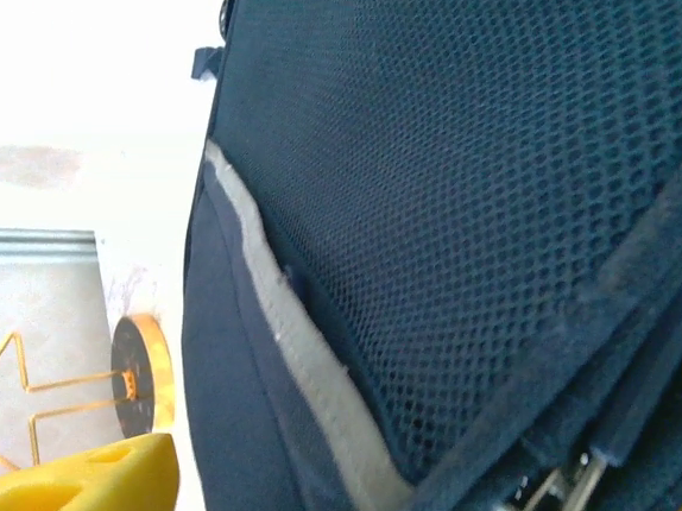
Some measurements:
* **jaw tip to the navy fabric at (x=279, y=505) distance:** 1.6 cm
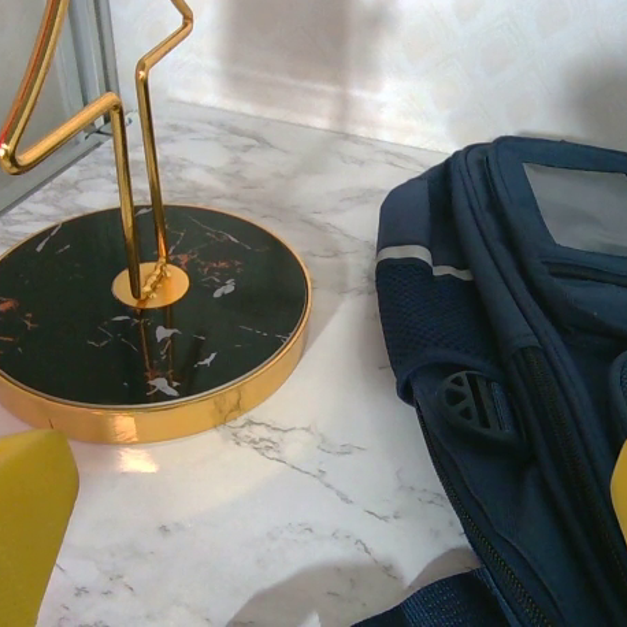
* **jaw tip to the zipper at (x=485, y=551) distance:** 9.7 cm
